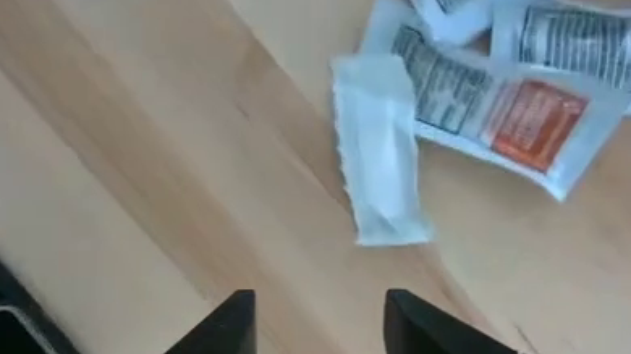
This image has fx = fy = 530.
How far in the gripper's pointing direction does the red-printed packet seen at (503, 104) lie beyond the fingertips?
0.041 meters
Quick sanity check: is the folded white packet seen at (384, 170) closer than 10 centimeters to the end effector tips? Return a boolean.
true
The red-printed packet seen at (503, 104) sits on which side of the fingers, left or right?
right
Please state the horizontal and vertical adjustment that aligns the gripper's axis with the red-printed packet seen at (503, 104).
0.046 meters to the right and 0.039 meters up
